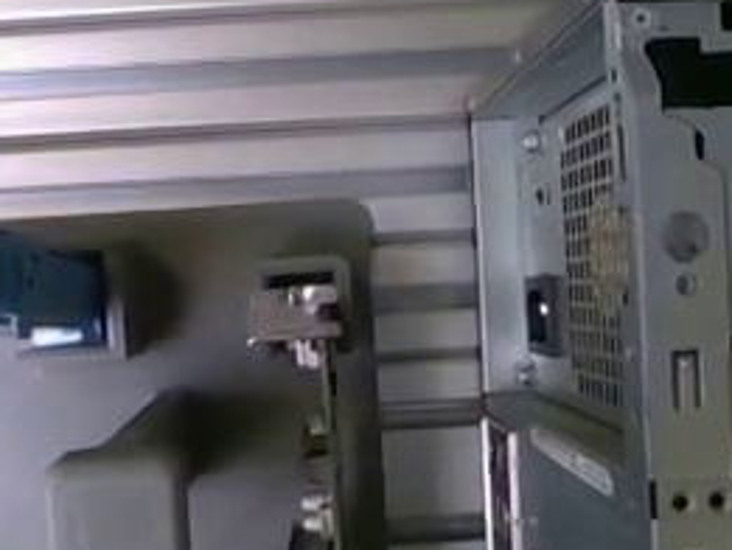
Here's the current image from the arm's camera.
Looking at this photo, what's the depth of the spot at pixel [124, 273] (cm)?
36.0 centimeters, roughly.
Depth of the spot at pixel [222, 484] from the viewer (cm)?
The depth is 36.5 centimeters.
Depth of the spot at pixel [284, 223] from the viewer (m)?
Depth: 0.370 meters.
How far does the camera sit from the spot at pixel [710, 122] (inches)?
That's 8.4 inches.
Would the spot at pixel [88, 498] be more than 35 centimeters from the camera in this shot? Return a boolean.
false
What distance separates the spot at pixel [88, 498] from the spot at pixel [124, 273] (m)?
About 0.142 meters apart.
